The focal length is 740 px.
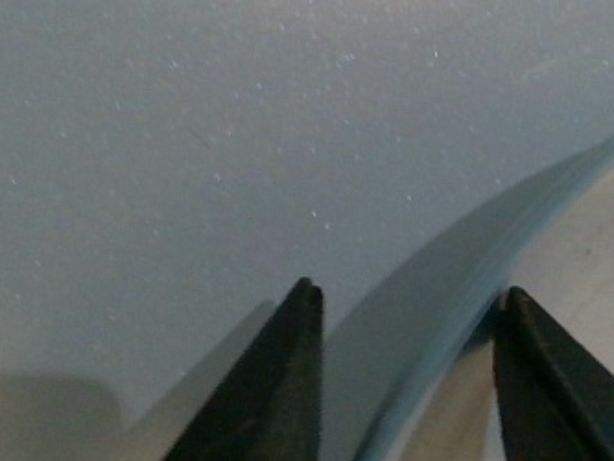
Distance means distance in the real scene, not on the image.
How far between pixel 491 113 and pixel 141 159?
5.0 cm

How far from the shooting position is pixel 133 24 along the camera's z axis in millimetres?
95

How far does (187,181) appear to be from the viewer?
0.100m

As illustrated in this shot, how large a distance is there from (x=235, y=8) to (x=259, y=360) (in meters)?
0.046

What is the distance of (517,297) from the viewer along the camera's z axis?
0.092 meters

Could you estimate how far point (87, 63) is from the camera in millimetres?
95

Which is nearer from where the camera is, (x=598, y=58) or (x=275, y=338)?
(x=275, y=338)

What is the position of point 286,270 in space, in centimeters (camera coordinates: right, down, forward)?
(-0.3, 0.5, 10.4)

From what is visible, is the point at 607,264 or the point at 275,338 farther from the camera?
the point at 607,264

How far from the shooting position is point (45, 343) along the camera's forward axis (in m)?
0.102

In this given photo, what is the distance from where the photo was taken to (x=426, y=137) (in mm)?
106

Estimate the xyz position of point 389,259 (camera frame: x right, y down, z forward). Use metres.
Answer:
(0.012, 0.004, 0.107)

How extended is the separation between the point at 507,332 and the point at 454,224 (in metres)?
0.022

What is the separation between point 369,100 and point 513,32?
0.078ft

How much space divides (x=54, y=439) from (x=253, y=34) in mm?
62

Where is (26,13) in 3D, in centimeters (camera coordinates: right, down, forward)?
(-3.6, -2.8, 9.3)

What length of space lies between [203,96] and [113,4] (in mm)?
17

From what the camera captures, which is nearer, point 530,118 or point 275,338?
point 275,338

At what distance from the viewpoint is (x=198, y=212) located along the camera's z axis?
0.332ft

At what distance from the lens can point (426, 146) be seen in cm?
10.6

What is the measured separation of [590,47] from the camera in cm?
10.6
